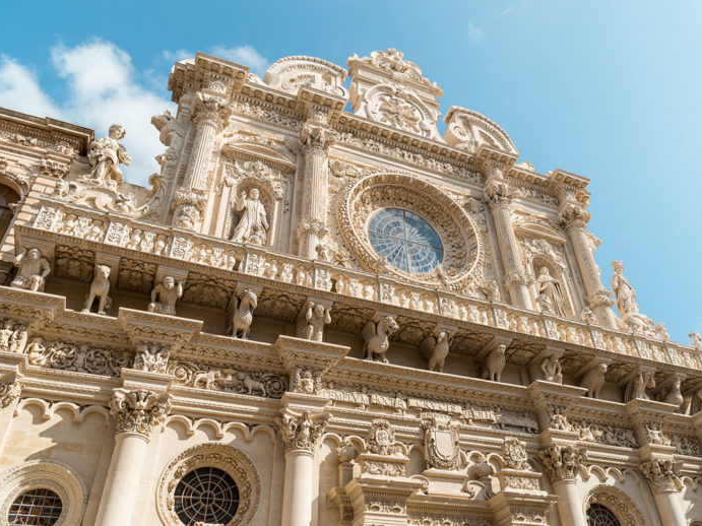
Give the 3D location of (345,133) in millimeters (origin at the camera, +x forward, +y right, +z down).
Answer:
(15607, -132, -3482)

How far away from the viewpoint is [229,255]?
10.2 meters

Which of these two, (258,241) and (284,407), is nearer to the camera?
(284,407)

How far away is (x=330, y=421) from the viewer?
9.58 metres

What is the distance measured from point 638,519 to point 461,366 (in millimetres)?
4323

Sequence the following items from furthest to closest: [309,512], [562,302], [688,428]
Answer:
[562,302], [688,428], [309,512]

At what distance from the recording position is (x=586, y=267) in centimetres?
1555

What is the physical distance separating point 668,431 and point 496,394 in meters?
4.35

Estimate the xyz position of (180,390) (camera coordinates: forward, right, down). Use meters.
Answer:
(8.91, -2.59, 1.94)

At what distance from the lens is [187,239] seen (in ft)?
32.9

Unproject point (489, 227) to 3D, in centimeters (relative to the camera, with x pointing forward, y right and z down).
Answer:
(1550, 372, -94)

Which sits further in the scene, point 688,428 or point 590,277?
point 590,277

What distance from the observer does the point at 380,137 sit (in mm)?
15911

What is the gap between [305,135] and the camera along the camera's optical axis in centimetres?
1417

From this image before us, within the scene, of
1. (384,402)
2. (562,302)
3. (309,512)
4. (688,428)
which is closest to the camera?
(309,512)

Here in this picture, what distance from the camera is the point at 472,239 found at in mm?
14947

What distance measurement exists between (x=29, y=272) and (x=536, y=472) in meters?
8.93

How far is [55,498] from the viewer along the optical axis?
25.4 feet

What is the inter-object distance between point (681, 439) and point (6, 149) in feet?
51.0

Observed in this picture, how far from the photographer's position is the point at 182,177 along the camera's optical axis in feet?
41.1

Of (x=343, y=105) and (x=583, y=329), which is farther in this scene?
(x=343, y=105)

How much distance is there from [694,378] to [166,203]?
12236mm

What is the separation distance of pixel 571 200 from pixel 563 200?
0.81ft
